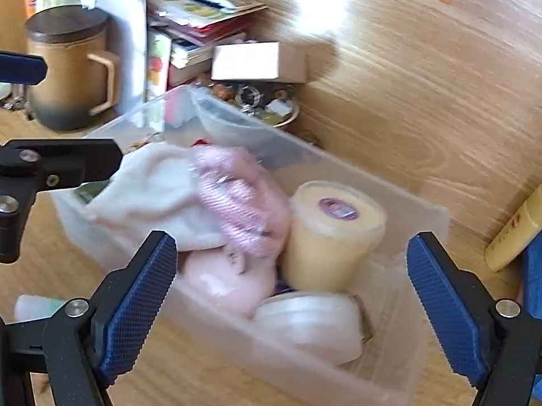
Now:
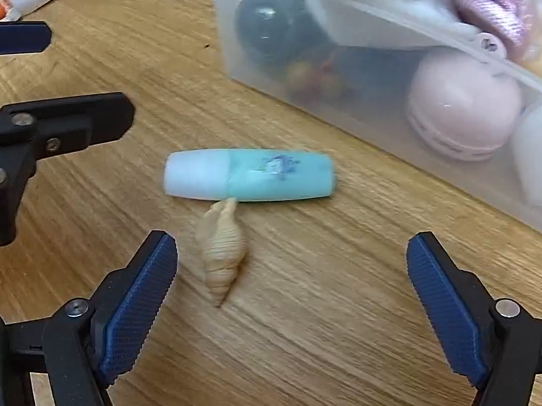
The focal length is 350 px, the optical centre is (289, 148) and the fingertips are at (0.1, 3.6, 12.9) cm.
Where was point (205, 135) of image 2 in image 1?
[45, 282]
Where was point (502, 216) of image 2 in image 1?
[246, 373]
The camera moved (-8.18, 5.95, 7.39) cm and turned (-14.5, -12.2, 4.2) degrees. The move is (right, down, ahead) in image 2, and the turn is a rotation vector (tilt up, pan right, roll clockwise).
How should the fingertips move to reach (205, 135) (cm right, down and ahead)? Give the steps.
Same point in image 1: (45, 282)
Lens distortion: too large to triangulate
Depth by eye ≈ 17.3 cm
Right of the camera = (x - centre x) × depth / focal length = (205 - 289) × 17.3 / 350 = -4.2 cm
Down from the camera = (y - centre y) × depth / focal length = (135 - 148) × 17.3 / 350 = -0.6 cm
Offset = (right, down, depth) - fingertips = (-4.2, -0.6, 17.3) - (0.1, 3.6, 12.9) = (-4.3, -4.2, 4.4) cm
Between the fingers? no
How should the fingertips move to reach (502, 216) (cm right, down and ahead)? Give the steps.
Same point in image 1: (246, 373)
Lens distortion: too large to triangulate
Depth by eye ≈ 15.1 cm
Right of the camera ≈ 10.8 cm
Down from the camera ≈ 3.4 cm
Offset = (right, down, depth) - fingertips = (10.8, 3.4, 15.1) - (0.1, 3.6, 12.9) = (10.7, -0.2, 2.2) cm
Between the fingers? no
